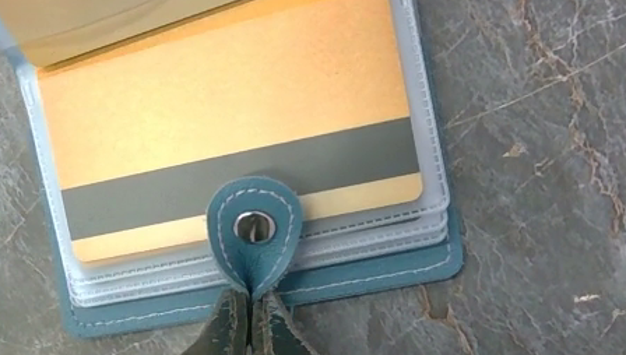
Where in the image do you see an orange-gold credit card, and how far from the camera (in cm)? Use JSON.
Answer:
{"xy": [229, 126], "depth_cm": 15.2}

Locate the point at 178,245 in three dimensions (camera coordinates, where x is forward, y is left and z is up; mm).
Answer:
(152, 35, -17)

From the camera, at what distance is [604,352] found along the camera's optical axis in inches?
5.88

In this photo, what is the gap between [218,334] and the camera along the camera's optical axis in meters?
0.105

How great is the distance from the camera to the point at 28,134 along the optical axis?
0.521 feet

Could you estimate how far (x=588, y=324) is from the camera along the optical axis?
0.150 m

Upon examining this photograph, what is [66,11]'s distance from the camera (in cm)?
14.3

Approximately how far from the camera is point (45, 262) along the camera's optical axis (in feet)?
0.517

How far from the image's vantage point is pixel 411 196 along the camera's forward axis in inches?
5.92

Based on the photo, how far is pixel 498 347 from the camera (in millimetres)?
151

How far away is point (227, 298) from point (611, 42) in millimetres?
108

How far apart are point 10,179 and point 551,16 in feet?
0.472

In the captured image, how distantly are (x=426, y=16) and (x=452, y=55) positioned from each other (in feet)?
0.037

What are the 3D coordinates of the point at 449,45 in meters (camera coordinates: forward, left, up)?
(0.153, -0.033, 0.032)
